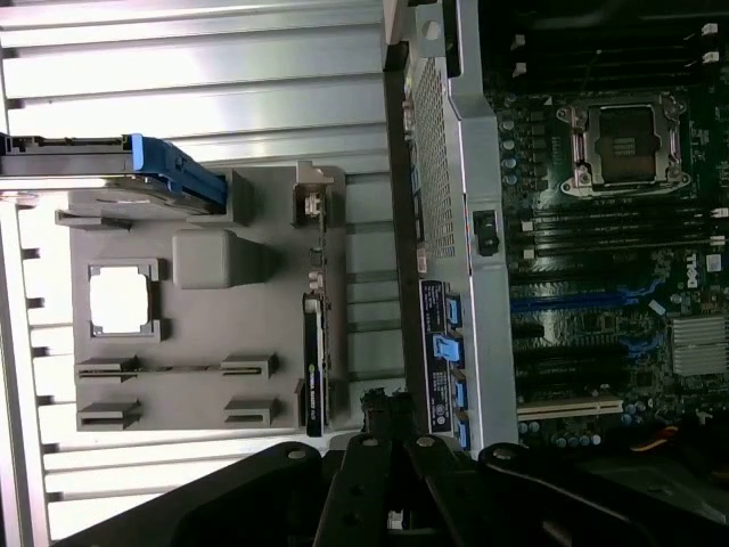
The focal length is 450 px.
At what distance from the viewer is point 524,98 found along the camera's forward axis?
1.110 feet

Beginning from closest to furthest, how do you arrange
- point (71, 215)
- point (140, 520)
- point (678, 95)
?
point (140, 520), point (71, 215), point (678, 95)

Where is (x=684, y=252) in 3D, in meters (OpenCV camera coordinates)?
(0.250, -0.021, 0.346)

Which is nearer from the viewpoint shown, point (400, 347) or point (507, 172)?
point (507, 172)

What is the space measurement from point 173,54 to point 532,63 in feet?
0.917

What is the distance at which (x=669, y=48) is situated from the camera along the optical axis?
0.337 meters

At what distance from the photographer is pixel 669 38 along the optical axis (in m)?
0.337

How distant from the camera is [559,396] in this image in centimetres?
34.7

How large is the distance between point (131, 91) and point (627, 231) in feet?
1.331

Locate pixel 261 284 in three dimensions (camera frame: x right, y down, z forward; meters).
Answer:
(-0.081, 0.004, 0.355)

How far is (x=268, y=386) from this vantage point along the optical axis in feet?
1.172

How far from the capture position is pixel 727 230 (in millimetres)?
340

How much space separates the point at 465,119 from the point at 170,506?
0.574ft

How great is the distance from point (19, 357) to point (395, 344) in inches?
12.05

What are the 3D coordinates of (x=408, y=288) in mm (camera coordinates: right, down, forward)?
(35, 7, 346)

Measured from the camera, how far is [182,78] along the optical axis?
0.356 meters

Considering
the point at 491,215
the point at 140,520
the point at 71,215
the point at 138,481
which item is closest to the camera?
the point at 140,520

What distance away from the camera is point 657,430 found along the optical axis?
34.5cm

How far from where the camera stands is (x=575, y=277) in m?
0.343

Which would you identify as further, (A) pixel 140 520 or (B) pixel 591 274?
(B) pixel 591 274

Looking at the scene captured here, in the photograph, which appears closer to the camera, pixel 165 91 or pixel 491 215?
pixel 491 215

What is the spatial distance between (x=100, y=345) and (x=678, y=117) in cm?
48.0

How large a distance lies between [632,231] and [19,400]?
1.665ft
